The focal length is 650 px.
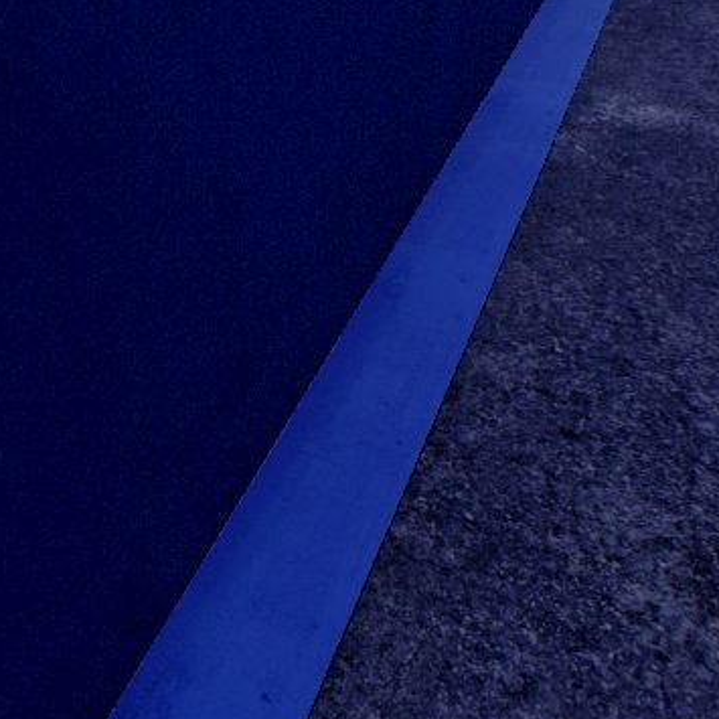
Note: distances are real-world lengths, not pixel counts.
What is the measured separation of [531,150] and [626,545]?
98.6 inches

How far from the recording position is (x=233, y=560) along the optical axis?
6.60 feet

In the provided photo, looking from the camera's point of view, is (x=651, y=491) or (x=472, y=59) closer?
(x=651, y=491)

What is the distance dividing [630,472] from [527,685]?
2.87ft

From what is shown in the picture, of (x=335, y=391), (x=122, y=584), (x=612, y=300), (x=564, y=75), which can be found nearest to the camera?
(x=122, y=584)

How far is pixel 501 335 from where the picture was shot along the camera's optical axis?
113 inches

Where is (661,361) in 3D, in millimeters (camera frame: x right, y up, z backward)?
(1174, -25, -2746)

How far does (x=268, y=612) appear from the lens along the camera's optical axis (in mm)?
1888

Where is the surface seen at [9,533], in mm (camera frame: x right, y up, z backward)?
(-662, -329, -1127)

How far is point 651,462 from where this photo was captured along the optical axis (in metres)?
2.38

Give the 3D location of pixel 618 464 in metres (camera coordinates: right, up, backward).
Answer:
(0.89, -0.38, -2.37)

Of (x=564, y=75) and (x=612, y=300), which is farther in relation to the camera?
(x=564, y=75)

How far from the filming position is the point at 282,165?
187 cm

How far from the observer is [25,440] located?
3.67 ft

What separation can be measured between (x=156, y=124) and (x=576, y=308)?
85.3 inches

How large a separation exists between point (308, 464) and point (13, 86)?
62.9 inches

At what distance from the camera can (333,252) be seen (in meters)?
2.44

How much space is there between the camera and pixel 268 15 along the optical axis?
1610 millimetres

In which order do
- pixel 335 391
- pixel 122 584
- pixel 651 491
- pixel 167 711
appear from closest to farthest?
pixel 122 584 < pixel 167 711 < pixel 651 491 < pixel 335 391

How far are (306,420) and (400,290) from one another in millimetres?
867

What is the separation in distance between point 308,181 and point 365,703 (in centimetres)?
156

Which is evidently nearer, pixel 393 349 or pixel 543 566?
pixel 543 566

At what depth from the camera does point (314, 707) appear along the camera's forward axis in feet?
5.69
